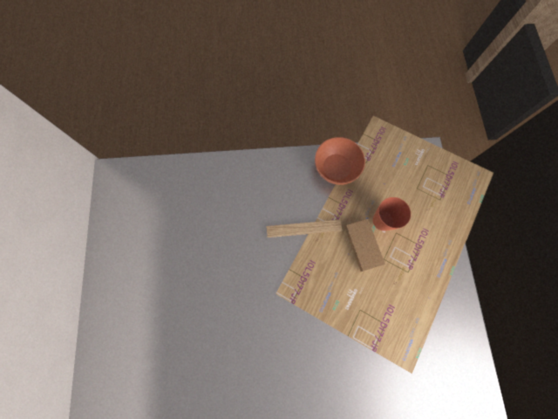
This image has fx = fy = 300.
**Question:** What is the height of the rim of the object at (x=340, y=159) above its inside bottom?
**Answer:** 5.4 cm.

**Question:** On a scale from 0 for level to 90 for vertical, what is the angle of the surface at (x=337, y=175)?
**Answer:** 2 degrees.

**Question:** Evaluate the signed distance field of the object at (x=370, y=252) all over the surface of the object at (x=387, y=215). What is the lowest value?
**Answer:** 1.5 cm.

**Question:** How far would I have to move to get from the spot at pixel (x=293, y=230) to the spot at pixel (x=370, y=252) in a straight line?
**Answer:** 24.1 cm.

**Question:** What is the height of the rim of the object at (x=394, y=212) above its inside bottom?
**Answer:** 10.0 cm.

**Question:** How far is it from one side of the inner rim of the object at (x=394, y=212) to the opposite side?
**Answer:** 9.0 cm.

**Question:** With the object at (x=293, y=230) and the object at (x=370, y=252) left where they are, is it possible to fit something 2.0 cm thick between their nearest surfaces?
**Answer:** No.

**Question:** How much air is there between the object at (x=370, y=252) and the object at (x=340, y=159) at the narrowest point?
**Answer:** 12.1 cm.

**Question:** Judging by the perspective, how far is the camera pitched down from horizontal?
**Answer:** 74 degrees.

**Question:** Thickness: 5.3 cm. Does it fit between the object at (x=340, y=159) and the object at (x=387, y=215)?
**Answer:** Yes.

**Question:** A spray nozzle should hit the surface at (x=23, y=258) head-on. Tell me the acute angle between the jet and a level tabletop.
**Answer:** 0 degrees.

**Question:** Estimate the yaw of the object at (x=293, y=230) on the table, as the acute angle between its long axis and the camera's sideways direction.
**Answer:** 5 degrees.

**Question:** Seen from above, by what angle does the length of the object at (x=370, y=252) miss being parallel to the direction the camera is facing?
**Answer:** 16 degrees.

